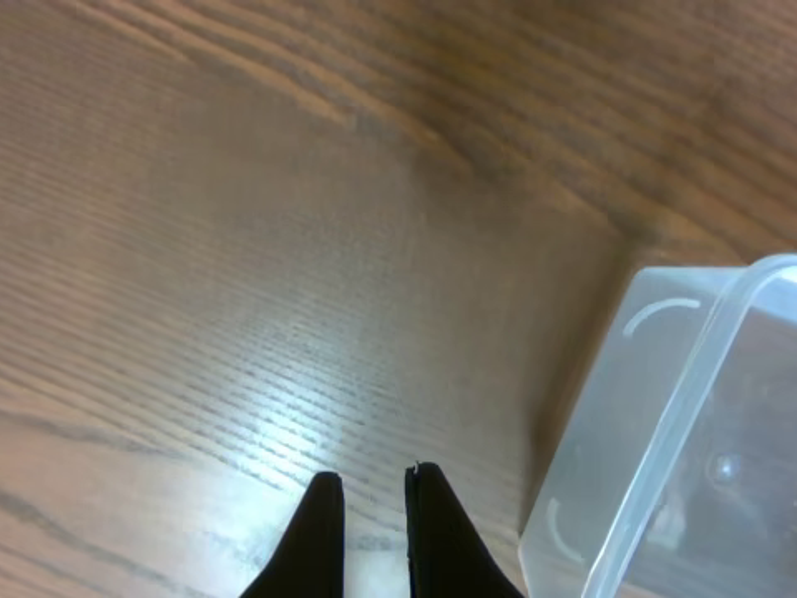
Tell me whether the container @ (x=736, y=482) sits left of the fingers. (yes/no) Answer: no
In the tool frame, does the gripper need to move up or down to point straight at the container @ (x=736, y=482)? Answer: It's down in the gripper's frame.
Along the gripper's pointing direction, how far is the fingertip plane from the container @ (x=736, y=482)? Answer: The container @ (x=736, y=482) is 13.5 centimetres ahead.
